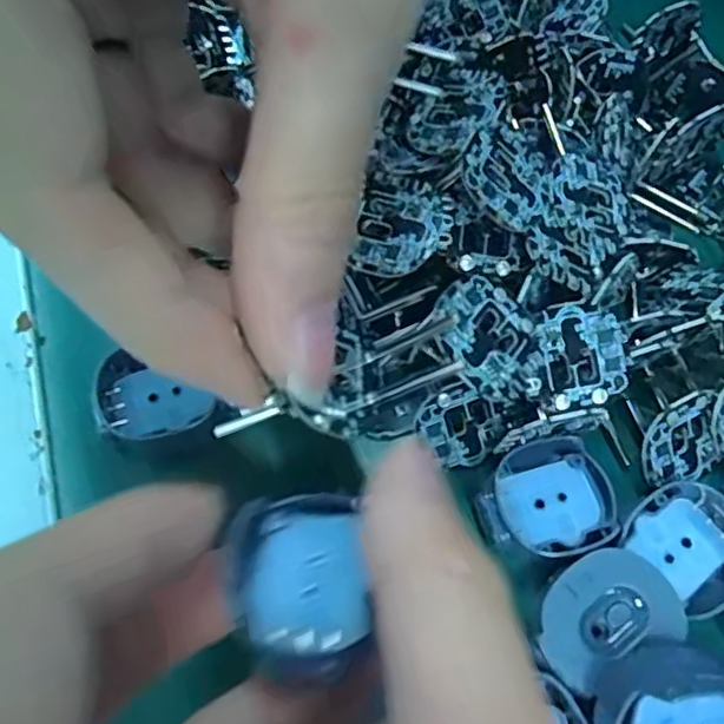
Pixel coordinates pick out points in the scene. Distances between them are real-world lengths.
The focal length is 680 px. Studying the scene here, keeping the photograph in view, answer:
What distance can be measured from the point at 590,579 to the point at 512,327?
5.2 centimetres

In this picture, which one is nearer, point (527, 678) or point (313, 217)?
point (527, 678)

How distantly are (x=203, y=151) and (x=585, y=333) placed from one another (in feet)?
0.279

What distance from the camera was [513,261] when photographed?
0.151 m

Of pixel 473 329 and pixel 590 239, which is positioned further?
pixel 590 239

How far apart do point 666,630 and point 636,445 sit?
1.68 inches

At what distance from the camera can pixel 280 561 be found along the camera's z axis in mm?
109

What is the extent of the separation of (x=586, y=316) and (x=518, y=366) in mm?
25

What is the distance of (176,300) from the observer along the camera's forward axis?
9.4cm

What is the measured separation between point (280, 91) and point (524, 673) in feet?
0.253

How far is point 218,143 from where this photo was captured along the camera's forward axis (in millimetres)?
123

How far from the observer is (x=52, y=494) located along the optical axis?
15.2 centimetres

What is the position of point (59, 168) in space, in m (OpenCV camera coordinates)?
(-0.036, -0.023, 0.082)

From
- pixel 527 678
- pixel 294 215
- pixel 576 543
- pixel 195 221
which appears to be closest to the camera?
pixel 527 678

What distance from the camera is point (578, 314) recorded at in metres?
0.144

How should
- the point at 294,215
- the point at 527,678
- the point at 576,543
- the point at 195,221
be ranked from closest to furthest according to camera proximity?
the point at 527,678
the point at 294,215
the point at 195,221
the point at 576,543

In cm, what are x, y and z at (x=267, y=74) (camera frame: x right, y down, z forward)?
(-1.3, -3.9, 9.3)

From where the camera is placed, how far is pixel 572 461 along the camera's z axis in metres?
0.153

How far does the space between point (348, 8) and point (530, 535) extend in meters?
0.107

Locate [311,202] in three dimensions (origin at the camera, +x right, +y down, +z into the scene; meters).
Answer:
(-0.007, -0.022, 0.093)

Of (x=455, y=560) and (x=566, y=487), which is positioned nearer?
(x=455, y=560)

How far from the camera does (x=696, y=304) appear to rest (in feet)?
0.541

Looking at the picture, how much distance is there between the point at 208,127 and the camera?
12.3cm
